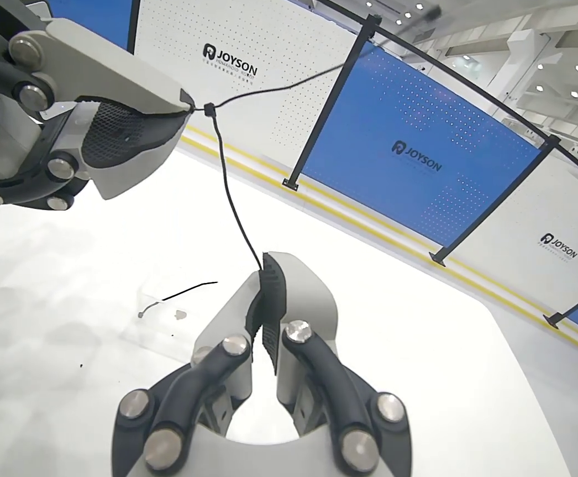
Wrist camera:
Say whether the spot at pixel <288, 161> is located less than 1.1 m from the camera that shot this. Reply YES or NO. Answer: NO
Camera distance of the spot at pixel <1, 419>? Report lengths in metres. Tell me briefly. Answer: The depth of the spot at pixel <1, 419> is 0.15 m.
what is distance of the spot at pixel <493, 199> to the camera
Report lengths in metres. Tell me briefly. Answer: The depth of the spot at pixel <493, 199> is 2.02 m.
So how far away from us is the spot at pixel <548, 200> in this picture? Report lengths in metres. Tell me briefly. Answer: The camera sees the spot at pixel <548, 200> at a depth of 1.98 m.
